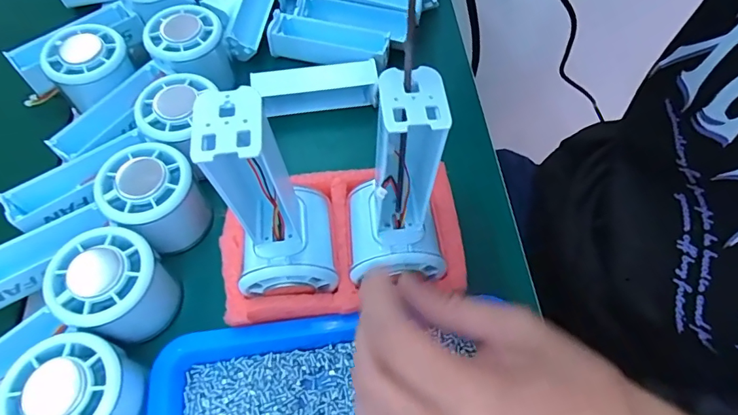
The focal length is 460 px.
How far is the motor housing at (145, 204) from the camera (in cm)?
30.1
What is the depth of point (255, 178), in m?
0.201
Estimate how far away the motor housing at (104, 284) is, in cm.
27.5
